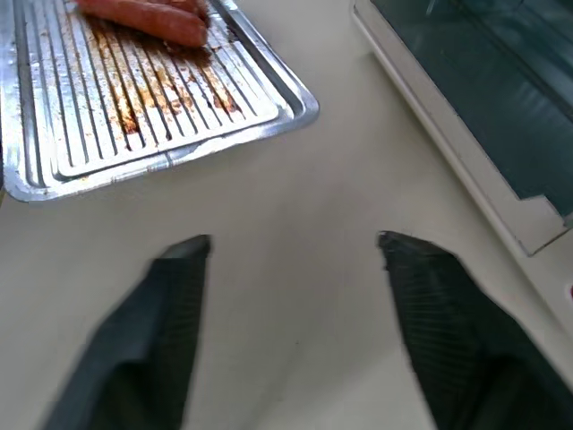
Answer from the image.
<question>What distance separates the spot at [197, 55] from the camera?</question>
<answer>25 cm.</answer>
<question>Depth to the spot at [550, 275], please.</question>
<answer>18 cm.</answer>
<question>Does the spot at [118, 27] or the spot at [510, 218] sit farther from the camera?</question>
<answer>The spot at [118, 27].</answer>
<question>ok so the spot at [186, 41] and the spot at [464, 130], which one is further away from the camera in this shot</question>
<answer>The spot at [186, 41].</answer>
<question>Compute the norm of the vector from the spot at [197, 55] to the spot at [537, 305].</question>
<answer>27 cm.</answer>
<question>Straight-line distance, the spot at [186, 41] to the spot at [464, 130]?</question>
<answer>20 cm.</answer>
